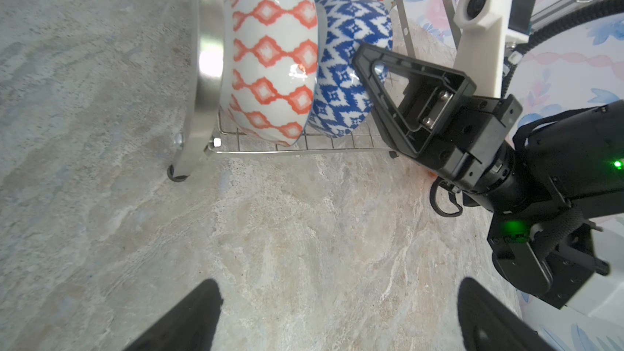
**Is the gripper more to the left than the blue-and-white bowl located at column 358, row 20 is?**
yes

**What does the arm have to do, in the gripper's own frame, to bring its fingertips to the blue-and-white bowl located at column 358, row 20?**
right by 1.3 cm, up by 8.5 cm and forward by 12.8 cm

